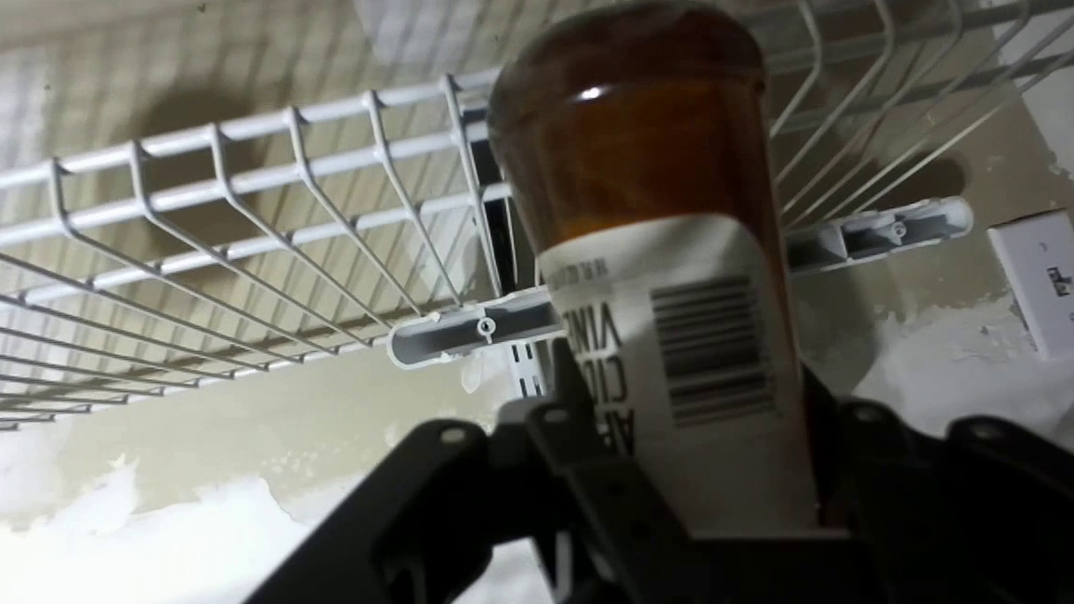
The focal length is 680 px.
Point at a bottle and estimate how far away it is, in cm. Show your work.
Position in the image: (626, 120)
Edge pixels: (548, 287), (783, 259)
Size in the image = √((783 - 548)² + (287 - 259)²) = 237 px
Real size ≈ 4.8 cm
Distance from the camera = focal length · real size / size in the image = 680 · 4.8 / 237 = 13.8 cm
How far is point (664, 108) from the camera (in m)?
0.128
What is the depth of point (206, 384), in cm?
51.0
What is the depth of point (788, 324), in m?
0.138
